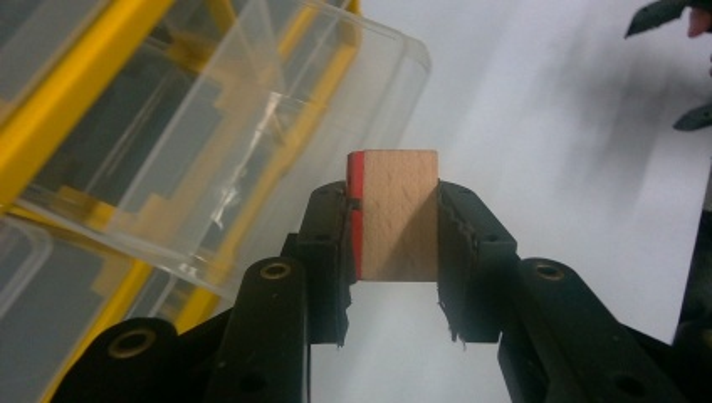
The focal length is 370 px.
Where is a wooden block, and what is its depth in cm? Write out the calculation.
Position in the image: (393, 175)
Opposite edges: (393, 151), (393, 279)
Apparent size = 279 - 151 = 128 px
True size: about 3.1 cm
Distance from the camera = focal length * true size / apparent size = 370 * 3.1 / 128 = 9.0 cm
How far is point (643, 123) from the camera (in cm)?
35.4
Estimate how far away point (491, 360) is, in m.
0.292
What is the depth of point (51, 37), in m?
0.123
